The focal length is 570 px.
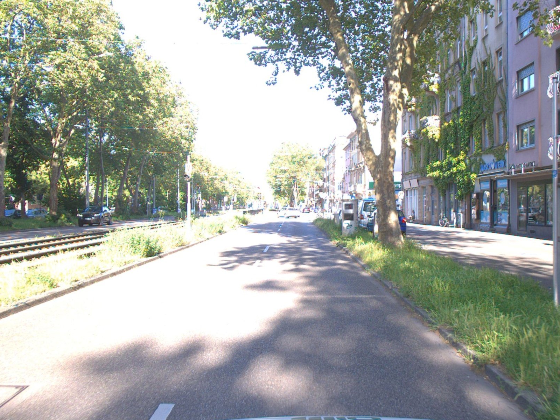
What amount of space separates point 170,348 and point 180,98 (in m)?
68.2

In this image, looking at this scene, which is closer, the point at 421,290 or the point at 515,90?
the point at 421,290

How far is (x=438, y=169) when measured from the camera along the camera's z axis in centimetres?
4598

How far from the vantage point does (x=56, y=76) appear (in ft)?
122

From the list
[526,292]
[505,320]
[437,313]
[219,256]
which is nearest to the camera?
[505,320]

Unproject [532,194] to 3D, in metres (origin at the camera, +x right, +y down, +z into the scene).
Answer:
(14.26, -0.82, 31.27)

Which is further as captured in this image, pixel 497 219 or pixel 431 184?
pixel 431 184

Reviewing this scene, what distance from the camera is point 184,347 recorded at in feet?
21.0

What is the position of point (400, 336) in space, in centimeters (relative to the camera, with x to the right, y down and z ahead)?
(147, 148, 687)

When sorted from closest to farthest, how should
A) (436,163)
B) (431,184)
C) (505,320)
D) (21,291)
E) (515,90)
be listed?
(505,320) < (21,291) < (515,90) < (436,163) < (431,184)

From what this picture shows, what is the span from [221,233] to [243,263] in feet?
47.5

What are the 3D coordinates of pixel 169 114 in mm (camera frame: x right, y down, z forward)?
(-13597, -11174, 70169)

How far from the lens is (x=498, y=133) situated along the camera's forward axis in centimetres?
3386

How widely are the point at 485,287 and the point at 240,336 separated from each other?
12.6 ft

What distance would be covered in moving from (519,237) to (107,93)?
1187 inches

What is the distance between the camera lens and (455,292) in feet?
26.6

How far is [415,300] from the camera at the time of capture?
875cm

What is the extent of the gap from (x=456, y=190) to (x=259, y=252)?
88.5 feet

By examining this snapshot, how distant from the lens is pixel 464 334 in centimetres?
650

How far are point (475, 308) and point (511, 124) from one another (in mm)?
27271

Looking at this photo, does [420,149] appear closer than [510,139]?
No

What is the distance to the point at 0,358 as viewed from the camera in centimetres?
598

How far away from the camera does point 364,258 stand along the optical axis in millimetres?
15423
